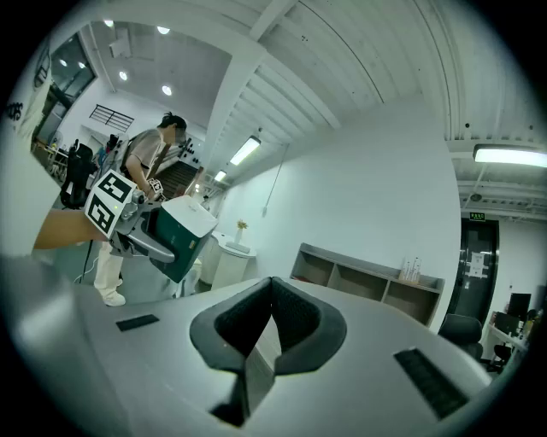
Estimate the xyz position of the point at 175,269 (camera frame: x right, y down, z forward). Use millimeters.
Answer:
(-205, 112, 222)

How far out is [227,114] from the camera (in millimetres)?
1563

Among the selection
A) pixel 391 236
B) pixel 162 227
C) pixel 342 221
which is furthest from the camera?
pixel 342 221

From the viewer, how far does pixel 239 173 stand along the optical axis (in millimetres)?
4146

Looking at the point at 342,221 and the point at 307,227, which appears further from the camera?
the point at 307,227

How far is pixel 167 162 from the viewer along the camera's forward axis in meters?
4.093

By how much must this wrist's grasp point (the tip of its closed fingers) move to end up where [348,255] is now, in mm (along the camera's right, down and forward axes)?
(521, 220, 689)

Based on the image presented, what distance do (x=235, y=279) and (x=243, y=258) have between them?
0.279 meters

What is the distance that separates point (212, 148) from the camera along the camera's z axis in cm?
261.6

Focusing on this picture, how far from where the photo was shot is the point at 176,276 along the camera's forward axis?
0.227 metres

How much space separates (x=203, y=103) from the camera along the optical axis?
3058 mm

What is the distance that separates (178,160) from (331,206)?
680.8 centimetres

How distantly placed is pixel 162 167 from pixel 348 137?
5721 millimetres

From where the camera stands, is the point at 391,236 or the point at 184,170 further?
the point at 184,170

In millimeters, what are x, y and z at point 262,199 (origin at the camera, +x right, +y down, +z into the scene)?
(-181, -283, 2153)

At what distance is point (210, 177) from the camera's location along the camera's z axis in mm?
4952

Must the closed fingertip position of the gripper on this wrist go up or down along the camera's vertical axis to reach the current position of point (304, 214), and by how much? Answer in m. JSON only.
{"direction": "up", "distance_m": 0.067}

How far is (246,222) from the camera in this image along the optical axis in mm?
2354

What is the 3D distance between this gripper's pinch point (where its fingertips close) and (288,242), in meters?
1.249

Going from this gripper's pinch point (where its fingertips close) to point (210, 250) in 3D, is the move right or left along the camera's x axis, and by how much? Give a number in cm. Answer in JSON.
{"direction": "left", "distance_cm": 91.0}

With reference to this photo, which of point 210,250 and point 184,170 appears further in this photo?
point 184,170

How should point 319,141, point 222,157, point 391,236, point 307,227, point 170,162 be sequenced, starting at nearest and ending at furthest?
point 391,236 → point 307,227 → point 319,141 → point 222,157 → point 170,162

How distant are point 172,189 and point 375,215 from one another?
535.9 cm

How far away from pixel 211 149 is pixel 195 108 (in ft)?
8.376

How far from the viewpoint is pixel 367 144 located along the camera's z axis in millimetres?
917

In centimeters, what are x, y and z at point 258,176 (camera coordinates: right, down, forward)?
(-32.7, -87.0, 273.4)

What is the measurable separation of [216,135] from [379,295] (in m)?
3.043
